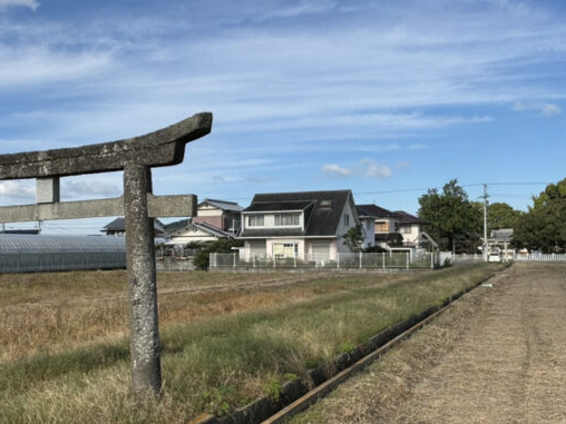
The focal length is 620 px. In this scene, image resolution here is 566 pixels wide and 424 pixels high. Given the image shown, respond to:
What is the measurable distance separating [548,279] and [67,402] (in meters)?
31.6

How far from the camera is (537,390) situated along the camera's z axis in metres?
7.31

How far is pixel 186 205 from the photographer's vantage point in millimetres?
5431

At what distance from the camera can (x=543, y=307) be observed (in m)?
17.7

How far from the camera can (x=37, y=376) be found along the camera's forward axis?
250 inches

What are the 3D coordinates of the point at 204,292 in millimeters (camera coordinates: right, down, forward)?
(-2963, 3035, 23096)

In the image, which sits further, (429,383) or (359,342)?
(359,342)

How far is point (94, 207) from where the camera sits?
6057 mm

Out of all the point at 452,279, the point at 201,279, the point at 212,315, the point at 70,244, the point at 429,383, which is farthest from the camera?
the point at 70,244

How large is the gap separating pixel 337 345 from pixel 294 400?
7.33 ft

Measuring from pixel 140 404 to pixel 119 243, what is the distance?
45.5 metres

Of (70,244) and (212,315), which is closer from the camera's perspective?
(212,315)

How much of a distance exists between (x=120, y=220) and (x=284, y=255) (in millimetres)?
35080

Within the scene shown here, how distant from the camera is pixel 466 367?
29.0 ft

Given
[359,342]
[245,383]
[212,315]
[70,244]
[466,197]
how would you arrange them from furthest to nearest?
[466,197]
[70,244]
[212,315]
[359,342]
[245,383]

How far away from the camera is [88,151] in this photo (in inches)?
233

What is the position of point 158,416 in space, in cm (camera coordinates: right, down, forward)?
(-96, 158, 469)

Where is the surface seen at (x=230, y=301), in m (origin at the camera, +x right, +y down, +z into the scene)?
(-1.58, 2.67, 18.31)

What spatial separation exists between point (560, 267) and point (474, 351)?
44237 mm

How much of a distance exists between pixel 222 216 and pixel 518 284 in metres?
43.0

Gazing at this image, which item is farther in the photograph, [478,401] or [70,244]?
[70,244]

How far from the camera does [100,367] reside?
6649 mm

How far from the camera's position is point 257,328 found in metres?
9.49
